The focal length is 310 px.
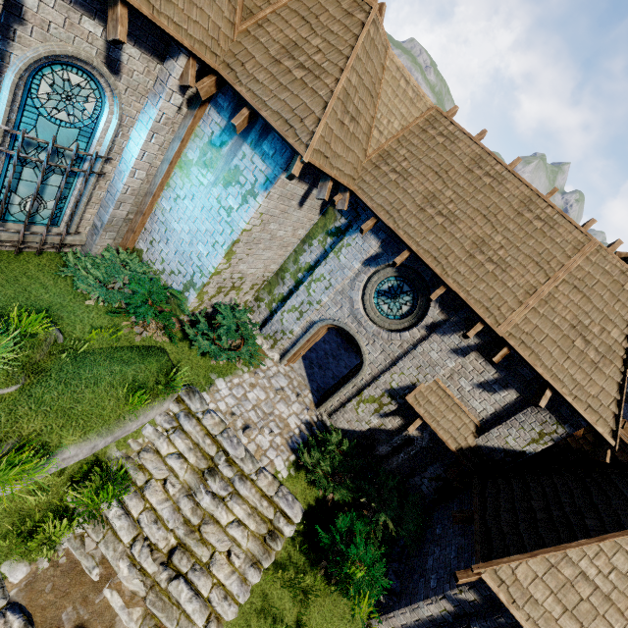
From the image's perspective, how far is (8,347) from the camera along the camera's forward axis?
5805 millimetres

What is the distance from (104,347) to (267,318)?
202 inches

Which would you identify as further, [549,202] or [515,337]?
[549,202]

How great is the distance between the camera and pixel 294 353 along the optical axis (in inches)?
434

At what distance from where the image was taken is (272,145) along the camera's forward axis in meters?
7.03

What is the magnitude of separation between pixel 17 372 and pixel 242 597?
257 inches

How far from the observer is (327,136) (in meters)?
6.74

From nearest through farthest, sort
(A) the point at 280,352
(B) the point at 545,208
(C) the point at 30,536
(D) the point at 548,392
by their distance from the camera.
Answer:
(C) the point at 30,536
(D) the point at 548,392
(B) the point at 545,208
(A) the point at 280,352

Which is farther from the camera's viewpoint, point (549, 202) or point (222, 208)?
point (549, 202)

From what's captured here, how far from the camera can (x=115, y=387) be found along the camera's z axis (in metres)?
6.88

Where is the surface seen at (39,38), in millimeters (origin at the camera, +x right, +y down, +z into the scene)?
(-4449, -4465, 5094)

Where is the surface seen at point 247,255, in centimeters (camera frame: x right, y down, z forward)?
(-186, -164, 883)

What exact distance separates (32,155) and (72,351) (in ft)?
13.4

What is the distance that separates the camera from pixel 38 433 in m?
5.50

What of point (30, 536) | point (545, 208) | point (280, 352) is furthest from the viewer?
point (280, 352)

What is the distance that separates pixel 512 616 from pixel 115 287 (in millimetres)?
11308

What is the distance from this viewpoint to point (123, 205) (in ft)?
26.1

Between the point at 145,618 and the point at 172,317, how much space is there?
6.62 m

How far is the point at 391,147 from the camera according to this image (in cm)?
918

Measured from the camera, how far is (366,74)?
770cm

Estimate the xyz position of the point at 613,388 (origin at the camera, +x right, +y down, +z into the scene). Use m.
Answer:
(7.05, 1.74, 7.39)

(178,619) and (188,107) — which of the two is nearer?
(178,619)

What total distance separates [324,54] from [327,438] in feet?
31.7
